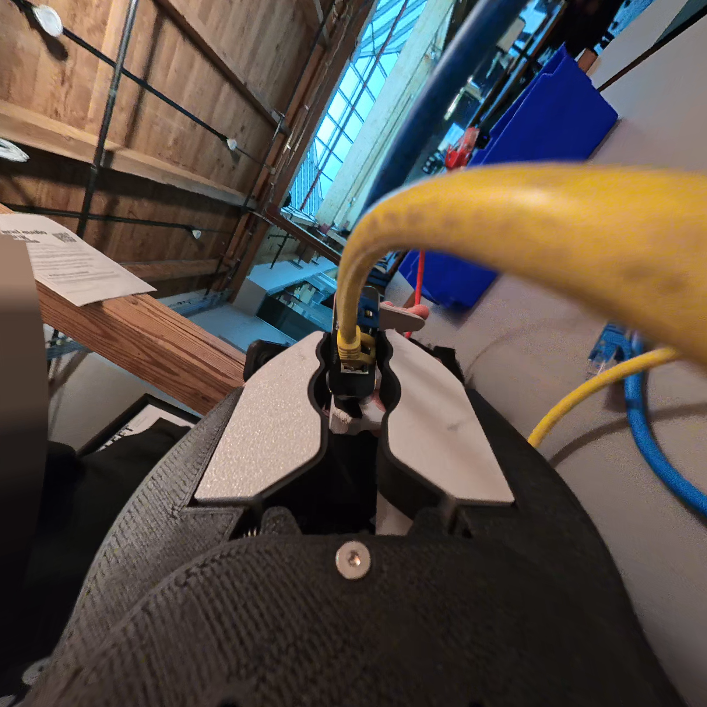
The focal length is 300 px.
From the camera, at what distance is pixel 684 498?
0.341ft

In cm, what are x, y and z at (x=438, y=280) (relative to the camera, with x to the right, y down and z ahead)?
(11.3, -9.7, 39.4)

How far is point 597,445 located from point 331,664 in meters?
0.166

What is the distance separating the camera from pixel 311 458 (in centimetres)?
7.1

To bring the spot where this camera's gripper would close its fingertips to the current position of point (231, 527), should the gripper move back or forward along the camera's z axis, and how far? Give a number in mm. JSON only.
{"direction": "back", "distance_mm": 87}

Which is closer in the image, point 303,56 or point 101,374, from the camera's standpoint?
point 101,374

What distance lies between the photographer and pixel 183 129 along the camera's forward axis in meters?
3.276

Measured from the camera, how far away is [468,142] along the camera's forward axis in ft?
2.258

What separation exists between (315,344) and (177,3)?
363.3cm

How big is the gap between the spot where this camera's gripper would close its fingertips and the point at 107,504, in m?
0.367

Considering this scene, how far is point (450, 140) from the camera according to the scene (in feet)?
16.380

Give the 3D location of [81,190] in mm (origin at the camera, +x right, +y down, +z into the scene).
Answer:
(-2393, -1434, 2610)

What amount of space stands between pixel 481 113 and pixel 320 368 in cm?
456.3

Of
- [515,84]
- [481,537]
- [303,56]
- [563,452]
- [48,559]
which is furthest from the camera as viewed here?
[303,56]

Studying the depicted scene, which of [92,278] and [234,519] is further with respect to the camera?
[92,278]

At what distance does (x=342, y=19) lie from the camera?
13.875 ft

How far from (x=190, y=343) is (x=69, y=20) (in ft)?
9.267

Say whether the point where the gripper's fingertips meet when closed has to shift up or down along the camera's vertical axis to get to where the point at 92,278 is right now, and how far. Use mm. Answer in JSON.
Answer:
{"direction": "up", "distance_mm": 218}

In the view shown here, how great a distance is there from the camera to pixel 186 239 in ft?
14.238

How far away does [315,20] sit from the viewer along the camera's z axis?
12.800 feet

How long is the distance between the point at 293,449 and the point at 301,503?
0.045 ft

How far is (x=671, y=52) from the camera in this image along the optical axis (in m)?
0.323

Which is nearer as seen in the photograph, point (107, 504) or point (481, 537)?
point (481, 537)

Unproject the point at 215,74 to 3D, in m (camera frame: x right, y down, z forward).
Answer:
(-1.511, -3.047, 3.241)

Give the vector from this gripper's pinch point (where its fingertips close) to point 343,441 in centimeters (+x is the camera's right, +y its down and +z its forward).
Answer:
(-1.2, 10.5, 18.0)

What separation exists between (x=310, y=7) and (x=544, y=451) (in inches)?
222.75

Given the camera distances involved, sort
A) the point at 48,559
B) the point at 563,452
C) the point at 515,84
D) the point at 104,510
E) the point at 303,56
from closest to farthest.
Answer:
1. the point at 563,452
2. the point at 48,559
3. the point at 104,510
4. the point at 515,84
5. the point at 303,56
